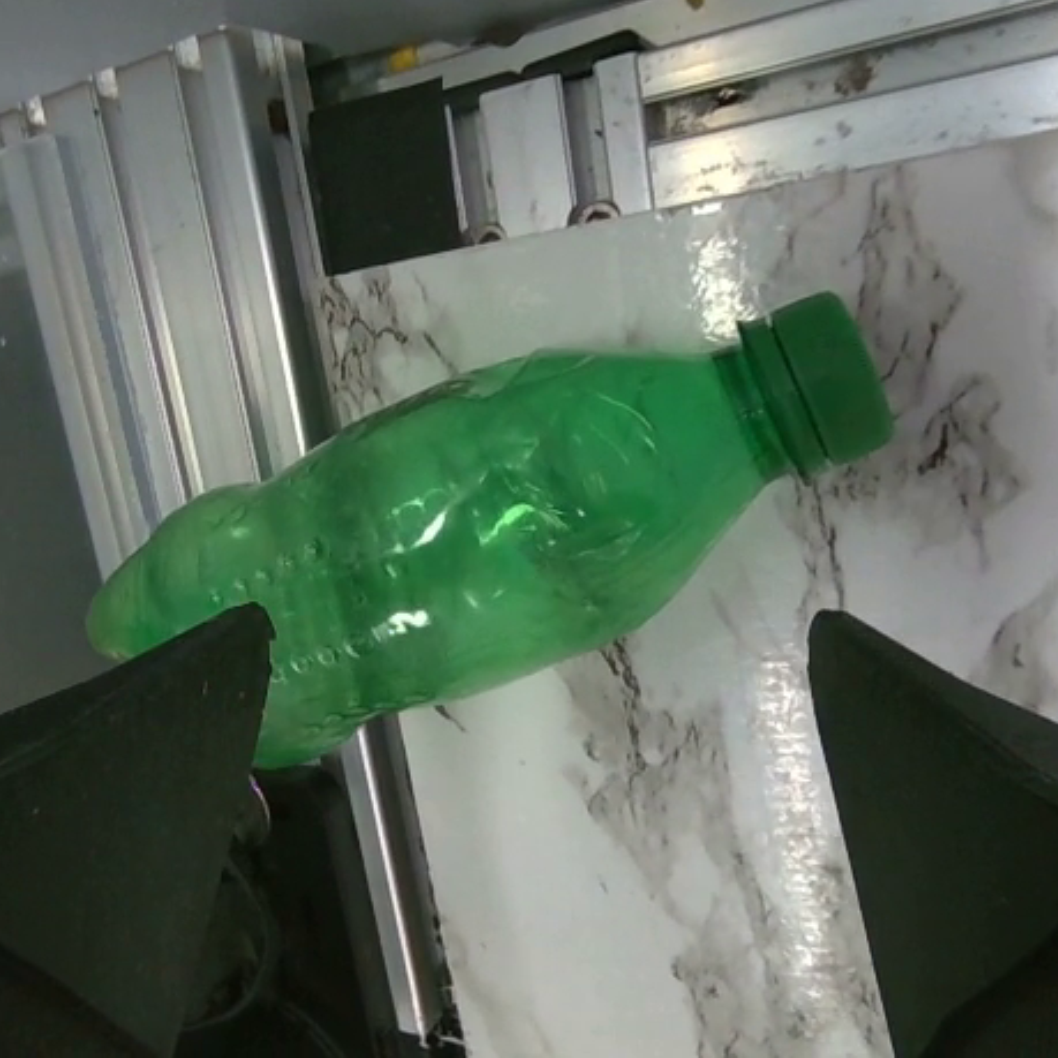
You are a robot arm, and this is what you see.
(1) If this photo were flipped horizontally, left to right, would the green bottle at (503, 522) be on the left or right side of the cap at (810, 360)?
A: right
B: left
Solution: A
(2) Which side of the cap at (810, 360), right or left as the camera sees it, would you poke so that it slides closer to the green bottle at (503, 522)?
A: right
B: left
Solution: A
